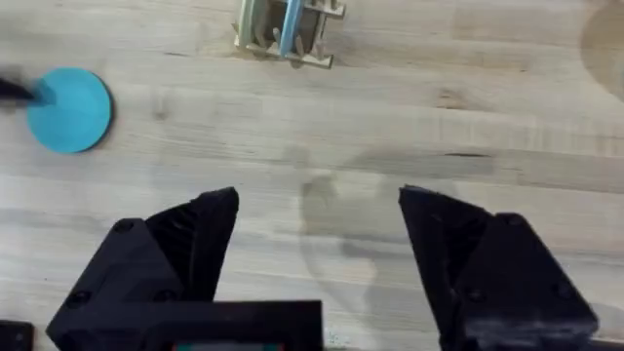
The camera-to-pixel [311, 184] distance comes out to 18.4 inches.
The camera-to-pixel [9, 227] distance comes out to 19.1 inches.
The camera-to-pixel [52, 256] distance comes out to 19.0 inches.
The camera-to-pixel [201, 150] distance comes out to 18.7 inches.
